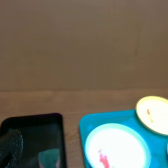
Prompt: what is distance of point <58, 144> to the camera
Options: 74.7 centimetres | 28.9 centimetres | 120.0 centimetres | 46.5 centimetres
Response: 46.5 centimetres

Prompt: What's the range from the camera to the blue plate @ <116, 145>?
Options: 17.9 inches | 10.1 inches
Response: 17.9 inches

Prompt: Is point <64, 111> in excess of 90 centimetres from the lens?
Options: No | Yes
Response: No

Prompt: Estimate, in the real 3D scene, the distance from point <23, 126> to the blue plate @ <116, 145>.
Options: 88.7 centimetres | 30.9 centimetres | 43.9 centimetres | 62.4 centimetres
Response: 30.9 centimetres

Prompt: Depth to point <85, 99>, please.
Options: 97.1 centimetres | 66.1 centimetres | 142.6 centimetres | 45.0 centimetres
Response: 66.1 centimetres

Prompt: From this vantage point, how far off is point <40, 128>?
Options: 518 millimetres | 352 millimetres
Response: 518 millimetres

